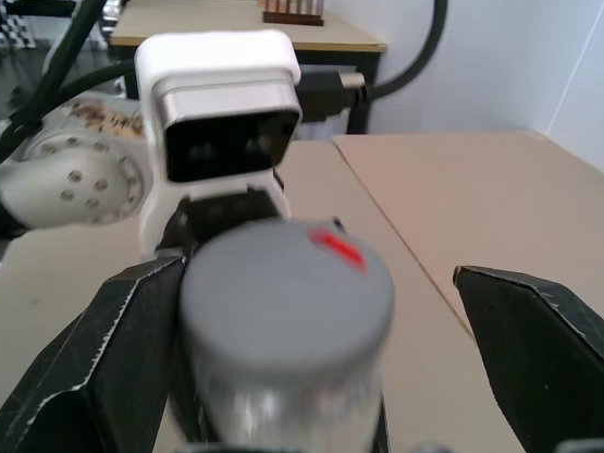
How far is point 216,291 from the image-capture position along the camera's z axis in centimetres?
9.2

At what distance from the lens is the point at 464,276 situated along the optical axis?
3.89 inches

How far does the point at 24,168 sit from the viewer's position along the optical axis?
0.637 feet

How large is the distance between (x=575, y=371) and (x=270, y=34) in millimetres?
111

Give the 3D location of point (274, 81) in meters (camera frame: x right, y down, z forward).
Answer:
(-0.008, -0.042, 0.124)

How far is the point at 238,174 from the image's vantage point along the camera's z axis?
0.153 meters

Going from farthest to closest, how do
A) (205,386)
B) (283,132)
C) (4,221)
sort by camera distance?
(4,221), (283,132), (205,386)

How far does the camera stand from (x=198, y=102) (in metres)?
0.116

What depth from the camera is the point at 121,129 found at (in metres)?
0.207

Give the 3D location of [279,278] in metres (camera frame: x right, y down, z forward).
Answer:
(-0.005, 0.011, 0.096)

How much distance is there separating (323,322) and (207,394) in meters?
0.030

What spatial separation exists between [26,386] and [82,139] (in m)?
0.167

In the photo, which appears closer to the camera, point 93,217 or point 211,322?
point 211,322

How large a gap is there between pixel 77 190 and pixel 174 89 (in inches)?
4.65

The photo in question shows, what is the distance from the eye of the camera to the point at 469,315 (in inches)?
3.79

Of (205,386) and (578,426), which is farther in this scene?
(205,386)

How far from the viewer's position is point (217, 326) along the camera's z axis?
0.084 metres

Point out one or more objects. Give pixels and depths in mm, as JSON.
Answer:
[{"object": "lid", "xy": [287, 286], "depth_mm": 93}]
